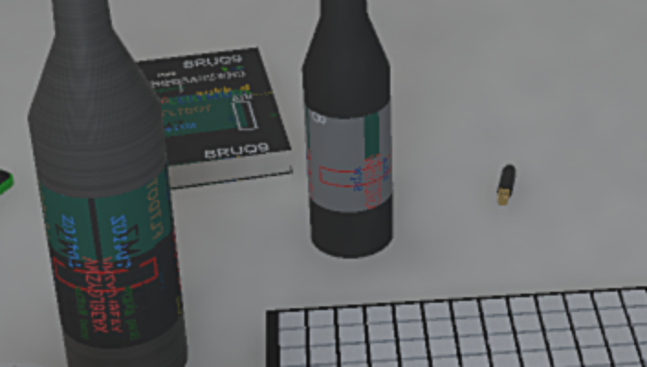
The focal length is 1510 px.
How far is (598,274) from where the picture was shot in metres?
1.049

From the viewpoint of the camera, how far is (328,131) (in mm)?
1024

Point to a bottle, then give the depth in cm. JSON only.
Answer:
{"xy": [103, 186], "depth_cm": 88.0}

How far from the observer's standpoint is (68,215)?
2.934ft

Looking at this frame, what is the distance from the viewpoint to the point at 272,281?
1060mm

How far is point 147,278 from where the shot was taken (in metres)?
0.924

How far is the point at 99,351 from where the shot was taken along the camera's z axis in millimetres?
946

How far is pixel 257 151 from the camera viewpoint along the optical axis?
45.78 inches

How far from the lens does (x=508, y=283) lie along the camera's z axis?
104.5 cm
